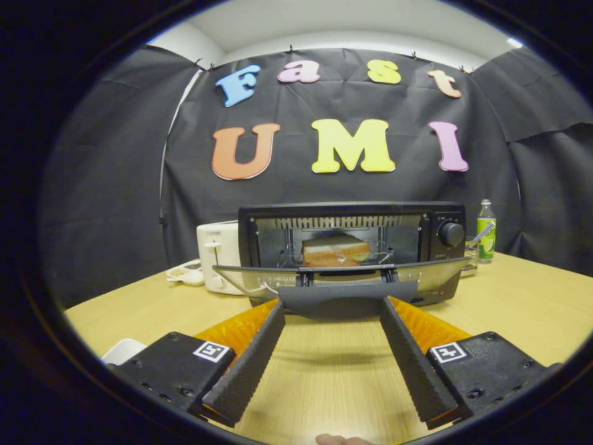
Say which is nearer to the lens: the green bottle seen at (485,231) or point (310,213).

Point (310,213), by the look of it.

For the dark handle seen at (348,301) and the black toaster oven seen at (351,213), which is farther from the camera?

The black toaster oven is further.

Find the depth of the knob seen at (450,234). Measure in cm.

Roughly 21.5 centimetres.

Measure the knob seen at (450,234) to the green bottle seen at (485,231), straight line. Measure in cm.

The distance is about 22.5 centimetres.

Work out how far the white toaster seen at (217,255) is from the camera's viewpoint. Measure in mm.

Close to 363 millimetres.

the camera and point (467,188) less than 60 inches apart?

yes

